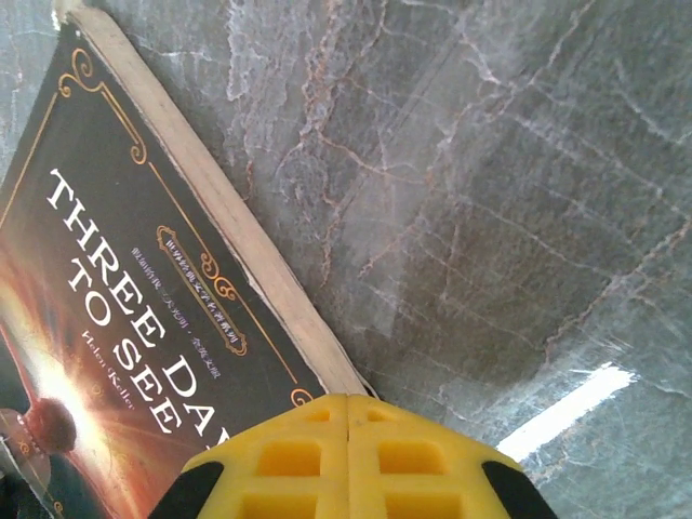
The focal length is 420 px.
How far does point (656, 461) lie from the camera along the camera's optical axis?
0.083m

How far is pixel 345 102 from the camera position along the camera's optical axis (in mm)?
86

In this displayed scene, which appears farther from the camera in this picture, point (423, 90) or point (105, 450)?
point (105, 450)

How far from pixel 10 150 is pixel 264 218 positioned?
112 mm

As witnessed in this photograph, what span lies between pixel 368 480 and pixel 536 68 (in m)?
0.069

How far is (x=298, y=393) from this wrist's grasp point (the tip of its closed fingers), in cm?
1.8

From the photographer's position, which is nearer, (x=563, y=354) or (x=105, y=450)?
(x=563, y=354)

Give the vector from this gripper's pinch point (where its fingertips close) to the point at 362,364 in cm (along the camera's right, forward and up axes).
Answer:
(0.3, 1.5, 0.7)

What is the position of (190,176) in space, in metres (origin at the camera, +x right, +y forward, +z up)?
(-0.039, 0.103, 0.019)

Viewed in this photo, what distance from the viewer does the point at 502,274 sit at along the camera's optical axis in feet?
0.275

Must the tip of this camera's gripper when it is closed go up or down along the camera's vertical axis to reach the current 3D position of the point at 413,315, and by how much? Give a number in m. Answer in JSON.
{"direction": "up", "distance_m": 0.022}

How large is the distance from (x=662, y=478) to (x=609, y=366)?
26 millimetres

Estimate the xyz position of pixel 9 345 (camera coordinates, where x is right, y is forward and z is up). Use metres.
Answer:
(-0.148, 0.181, -0.039)

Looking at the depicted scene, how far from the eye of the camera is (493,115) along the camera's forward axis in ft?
0.245

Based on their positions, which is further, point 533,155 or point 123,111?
point 123,111

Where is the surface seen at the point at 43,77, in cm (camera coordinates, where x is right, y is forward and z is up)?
(-9.3, 12.7, 5.4)

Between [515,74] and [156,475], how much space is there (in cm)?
16.9

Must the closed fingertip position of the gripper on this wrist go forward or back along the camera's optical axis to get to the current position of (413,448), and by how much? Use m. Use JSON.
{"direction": "back", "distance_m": 0.022}

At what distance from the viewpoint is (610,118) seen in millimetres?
67

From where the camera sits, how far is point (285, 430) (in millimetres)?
73

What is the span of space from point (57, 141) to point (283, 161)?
74 mm

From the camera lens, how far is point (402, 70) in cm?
7.9

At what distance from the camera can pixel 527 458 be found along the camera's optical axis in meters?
0.096

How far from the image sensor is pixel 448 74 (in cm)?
7.6

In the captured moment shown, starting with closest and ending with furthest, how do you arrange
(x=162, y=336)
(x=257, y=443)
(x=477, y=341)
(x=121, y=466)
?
(x=257, y=443), (x=477, y=341), (x=162, y=336), (x=121, y=466)

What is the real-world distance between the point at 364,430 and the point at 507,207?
0.048 metres

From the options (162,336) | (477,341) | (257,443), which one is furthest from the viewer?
(162,336)
